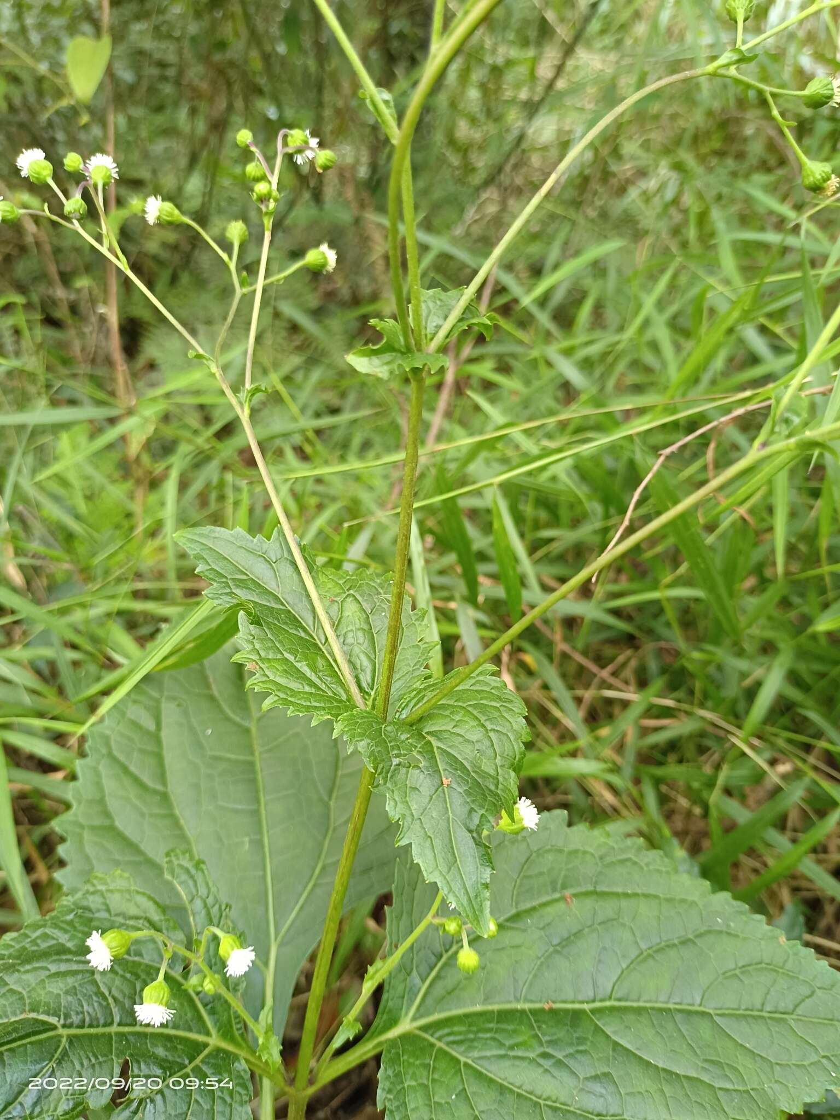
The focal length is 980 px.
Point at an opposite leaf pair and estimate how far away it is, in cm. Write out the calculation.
Location: (401, 754)
Edge pixels: (220, 529), (488, 925)
Apparent span = √((488 - 220)² + (925 - 529)²) = 478 px
Actual span ≈ 13.4 cm
Depth = focal length × actual span / apparent span = 980 × 13.4 / 478 = 27.5 cm
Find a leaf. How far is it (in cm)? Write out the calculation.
Location: (223, 810)
Edge pixels: (102, 722), (357, 900)
Apparent span = √((357 - 102)² + (900 - 722)²) = 311 px
Actual span ≈ 11.7 cm
Depth = focal length × actual span / apparent span = 980 × 11.7 / 311 = 36.9 cm
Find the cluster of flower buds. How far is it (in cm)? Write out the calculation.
Location: (159, 987)
Edge pixels: (87, 962), (246, 971)
Apparent span = √((246 - 87)² + (971 - 962)²) = 159 px
Actual span ≈ 4.6 cm
Depth = focal length × actual span / apparent span = 980 × 4.6 / 159 = 28.4 cm
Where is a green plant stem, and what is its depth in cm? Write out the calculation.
Location: (330, 939)
Edge pixels: (289, 1116), (366, 767)
Apparent span = √((366 - 289)² + (1116 - 767)²) = 357 px
Actual span ≈ 11.2 cm
Depth = focal length × actual span / apparent span = 980 × 11.2 / 357 = 30.7 cm
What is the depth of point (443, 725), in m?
0.28
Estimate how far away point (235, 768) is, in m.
0.38
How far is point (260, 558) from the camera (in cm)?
30.2
